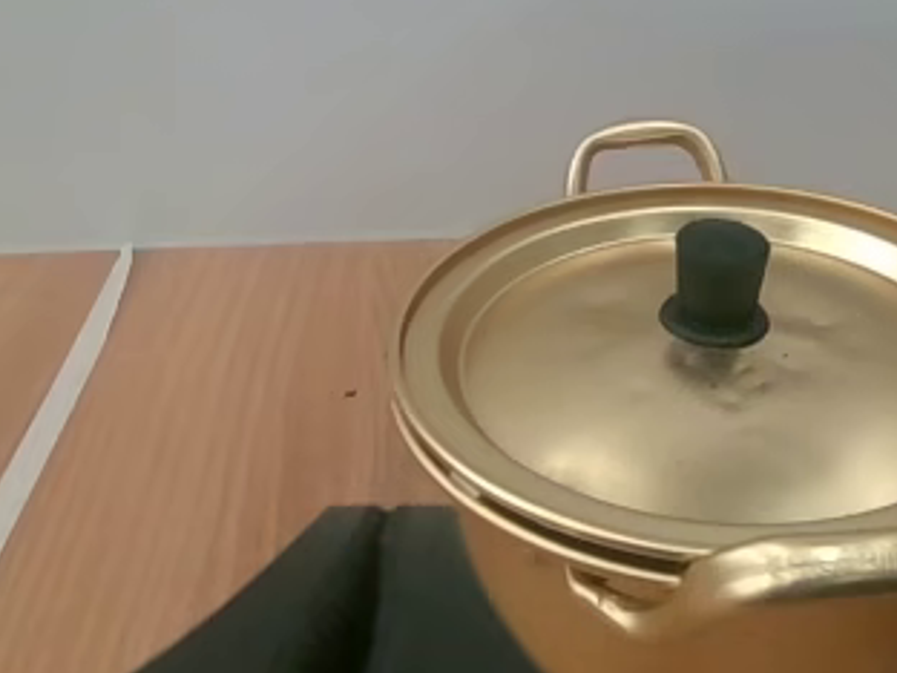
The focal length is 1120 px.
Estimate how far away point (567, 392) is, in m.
0.27
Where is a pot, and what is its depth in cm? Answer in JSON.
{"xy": [728, 421], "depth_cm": 25.7}
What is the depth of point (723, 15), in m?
0.46
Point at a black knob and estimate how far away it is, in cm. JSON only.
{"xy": [723, 254], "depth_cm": 27.2}
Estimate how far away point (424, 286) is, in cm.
31.8
